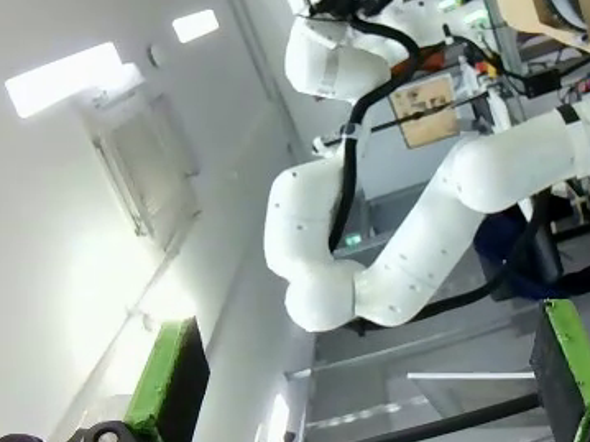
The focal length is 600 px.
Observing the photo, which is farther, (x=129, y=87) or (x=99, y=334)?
(x=129, y=87)

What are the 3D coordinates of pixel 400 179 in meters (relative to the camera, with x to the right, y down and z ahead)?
(0.893, -0.345, 5.021)

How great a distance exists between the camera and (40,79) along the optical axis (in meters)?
2.414

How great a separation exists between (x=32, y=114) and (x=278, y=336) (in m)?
2.394

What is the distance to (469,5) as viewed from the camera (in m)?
2.317

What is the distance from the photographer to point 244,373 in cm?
348.3

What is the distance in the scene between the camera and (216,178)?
387.1 centimetres

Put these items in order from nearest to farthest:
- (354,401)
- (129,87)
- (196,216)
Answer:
(129,87) < (196,216) < (354,401)

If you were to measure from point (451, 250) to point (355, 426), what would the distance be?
328.0cm

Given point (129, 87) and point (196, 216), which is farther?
point (196, 216)

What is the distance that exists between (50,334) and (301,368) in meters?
2.473

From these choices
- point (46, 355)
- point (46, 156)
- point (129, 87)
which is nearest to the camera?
point (46, 355)

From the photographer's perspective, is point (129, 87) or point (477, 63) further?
point (129, 87)

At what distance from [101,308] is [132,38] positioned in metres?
1.638

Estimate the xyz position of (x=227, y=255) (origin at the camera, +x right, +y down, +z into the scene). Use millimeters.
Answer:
(-424, 219, 3739)

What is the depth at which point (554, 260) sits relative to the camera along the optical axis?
9.791ft

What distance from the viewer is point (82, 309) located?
7.642 feet

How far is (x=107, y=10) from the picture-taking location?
3.065 meters

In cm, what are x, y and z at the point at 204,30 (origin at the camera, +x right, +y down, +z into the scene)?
(-70.0, -143.6, 434.9)

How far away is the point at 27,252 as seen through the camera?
2113mm

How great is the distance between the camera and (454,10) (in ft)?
7.782

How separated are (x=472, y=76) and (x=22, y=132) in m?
2.303

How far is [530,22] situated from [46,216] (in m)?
2.052
